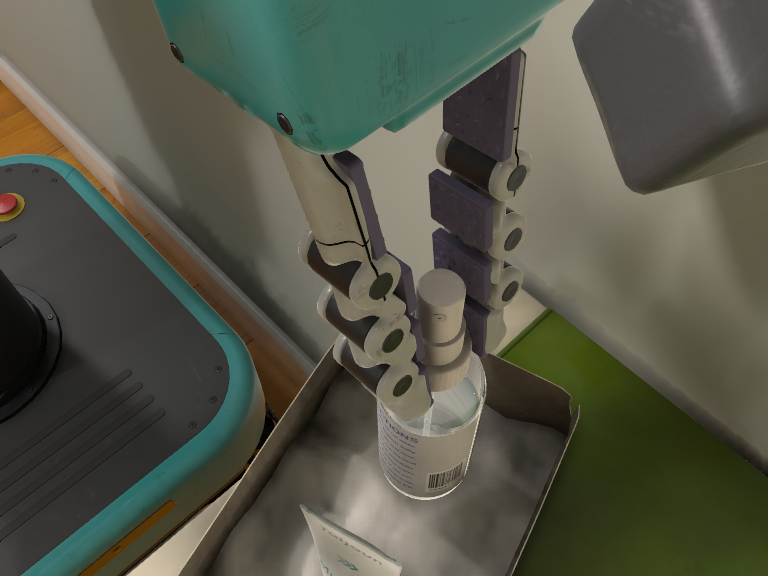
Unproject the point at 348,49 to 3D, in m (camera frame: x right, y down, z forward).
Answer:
(-0.005, -0.036, 0.111)

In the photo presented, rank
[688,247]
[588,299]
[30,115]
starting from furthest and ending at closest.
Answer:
[30,115]
[588,299]
[688,247]

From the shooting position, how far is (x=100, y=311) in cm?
85.7

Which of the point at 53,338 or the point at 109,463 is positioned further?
the point at 53,338

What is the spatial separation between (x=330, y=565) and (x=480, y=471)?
0.099 m

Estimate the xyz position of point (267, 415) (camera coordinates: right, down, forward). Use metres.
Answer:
(-0.146, 0.160, 0.919)

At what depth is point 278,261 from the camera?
82.3cm

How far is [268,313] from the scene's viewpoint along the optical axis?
1.002 meters

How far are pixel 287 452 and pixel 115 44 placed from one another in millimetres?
614

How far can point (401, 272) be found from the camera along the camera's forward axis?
18.7 centimetres

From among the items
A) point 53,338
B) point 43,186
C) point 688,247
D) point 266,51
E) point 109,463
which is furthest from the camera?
point 43,186

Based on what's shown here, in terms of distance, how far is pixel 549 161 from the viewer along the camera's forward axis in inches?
14.62

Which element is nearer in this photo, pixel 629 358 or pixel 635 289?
pixel 635 289

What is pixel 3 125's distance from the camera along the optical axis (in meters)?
1.368

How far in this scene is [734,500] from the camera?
366 mm

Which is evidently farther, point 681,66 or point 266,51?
point 266,51

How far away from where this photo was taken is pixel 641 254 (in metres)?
0.361

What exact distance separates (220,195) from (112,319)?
0.193 meters

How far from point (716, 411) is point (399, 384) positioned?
0.251 metres

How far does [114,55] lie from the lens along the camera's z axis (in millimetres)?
821

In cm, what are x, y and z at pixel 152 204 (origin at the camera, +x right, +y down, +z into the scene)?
(-35.7, -12.9, 112.8)

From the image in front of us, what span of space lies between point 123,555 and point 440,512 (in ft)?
1.810

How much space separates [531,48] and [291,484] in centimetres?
23.0
